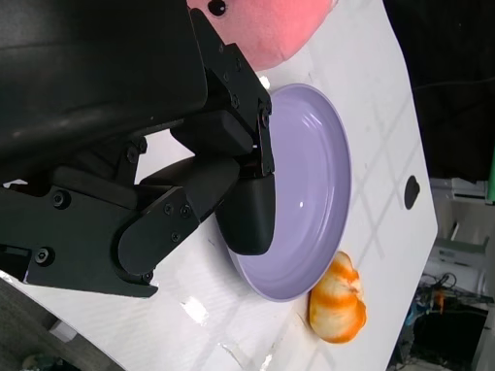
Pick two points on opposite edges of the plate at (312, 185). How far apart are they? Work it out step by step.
Real size ~ 19.8 cm
Opposite edges: (270, 300), (325, 97)
Apparent size = sqrt((325 - 270)**2 + (300 - 97)**2) = 210 px
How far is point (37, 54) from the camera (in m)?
0.060
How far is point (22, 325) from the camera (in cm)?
89.6
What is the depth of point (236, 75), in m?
0.127
